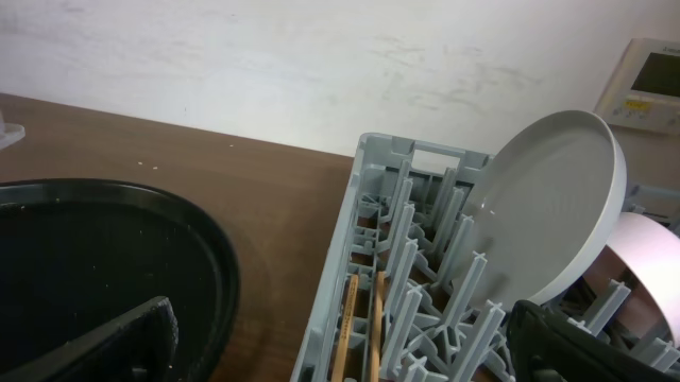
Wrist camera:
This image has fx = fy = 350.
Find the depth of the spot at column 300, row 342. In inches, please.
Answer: It's 11.2 in away.
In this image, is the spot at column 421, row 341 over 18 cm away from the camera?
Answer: Yep
